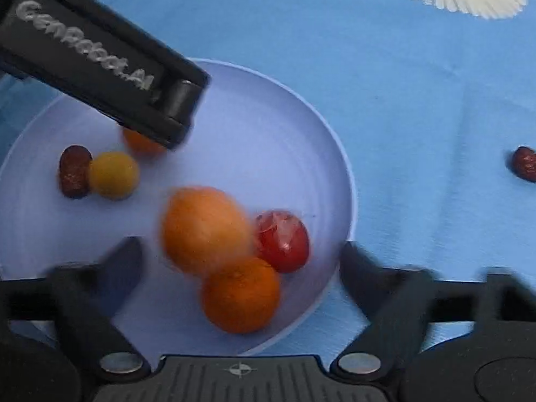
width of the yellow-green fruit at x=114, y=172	29 mm
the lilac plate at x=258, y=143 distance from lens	248 mm
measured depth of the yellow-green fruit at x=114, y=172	215 mm
